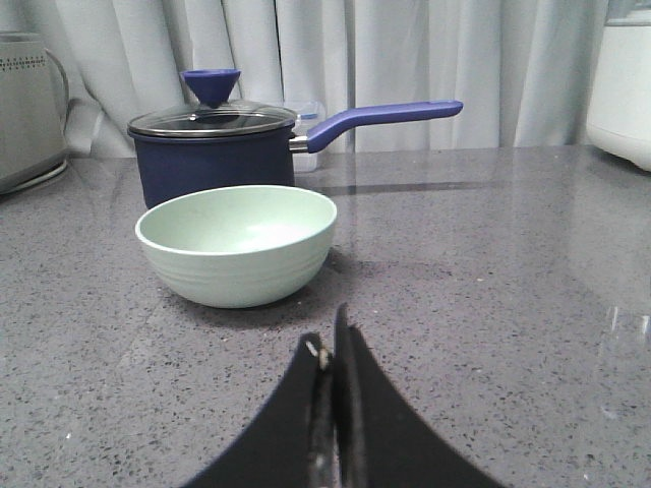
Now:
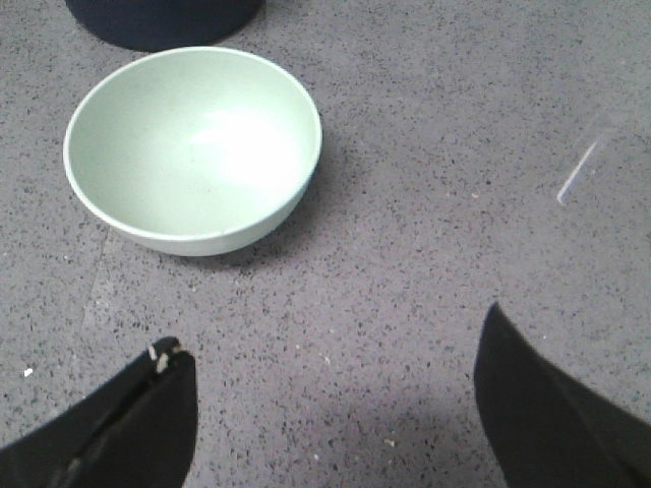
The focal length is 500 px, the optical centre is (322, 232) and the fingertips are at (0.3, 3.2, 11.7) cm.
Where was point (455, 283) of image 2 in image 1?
[473, 328]
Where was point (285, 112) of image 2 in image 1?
[309, 221]
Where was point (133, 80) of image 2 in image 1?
[191, 206]
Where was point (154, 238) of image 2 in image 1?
[205, 255]
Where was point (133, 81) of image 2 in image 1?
[191, 207]
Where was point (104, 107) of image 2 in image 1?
[167, 217]
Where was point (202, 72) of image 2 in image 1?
[246, 205]
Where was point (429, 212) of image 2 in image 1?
[441, 290]
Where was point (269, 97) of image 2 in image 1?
[297, 215]
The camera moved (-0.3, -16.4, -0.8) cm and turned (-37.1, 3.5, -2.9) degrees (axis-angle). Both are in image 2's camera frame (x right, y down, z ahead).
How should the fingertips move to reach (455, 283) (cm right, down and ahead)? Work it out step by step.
Same point in image 1: (473, 328)
Lens distortion: small
Corrected for the turn = (473, 328) rotated by (37.1, -3.5, 2.9) degrees = (455, -5)
Parallax in y = -5 - 283 = -288 px
Pixels from centre = -5 - 232 = -237 px
Depth = (focal length * move down - pixels from centre * move ahead) / parallax = (500 * (-16.4) - (-237) * (-0.8)) / (-288) = (-8200 - 189.6) / (-288) = -8389.6 / (-288) = 29.1 cm
Right of the camera = (x - centre x) * depth / focal length = (455 - 322) * 29.1 / 500 = 7.7 cm
Down from the camera = (y - centre y) * depth / focal length = (283 - 232) * 29.1 / 500 = 3.0 cm
From the fingertips = (right, down, depth) - fingertips = (7.7, 3.0, 29.1) - (0.3, 3.2, 11.7) = (7.4, -0.2, 17.4) cm
Would the fingertips close on that exact spot? no
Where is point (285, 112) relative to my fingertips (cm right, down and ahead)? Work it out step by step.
Same point in image 1: (309, 221)
Lens distortion: small
Corrected for the turn = (309, 221) rotated by (37.1, -3.5, 2.9) degrees = (280, -167)
Parallax in y = -167 - 112 = -279 px
Pixels from centre = -167 - 232 = -399 px
Depth = (focal length * move down - pixels from centre * move ahead) / parallax = (500 * (-16.4) - (-399) * (-0.8)) / (-279) = (-8200 - 319.2) / (-279) = -8519.2 / (-279) = 30.5 cm
Right of the camera = (x - centre x) * depth / focal length = (285 - 322) * 30.5 / 500 = -2.3 cm
Down from the camera = (y - centre y) * depth / focal length = (112 - 232) * 30.5 / 500 = -7.3 cm
From the fingertips = (right, down, depth) - fingertips = (-2.3, -7.3, 30.5) - (0.3, 3.2, 11.7) = (-2.6, -10.5, 18.8) cm
Would the fingertips close on that exact spot? no
